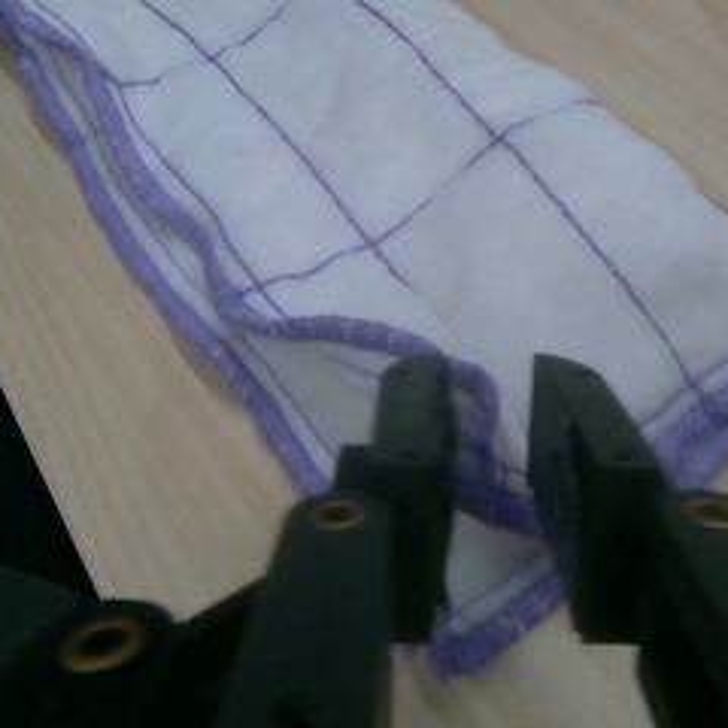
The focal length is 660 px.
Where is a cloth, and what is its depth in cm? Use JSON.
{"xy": [377, 198], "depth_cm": 18.0}
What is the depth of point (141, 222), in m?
0.185
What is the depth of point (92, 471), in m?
0.153
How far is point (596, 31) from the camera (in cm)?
22.6
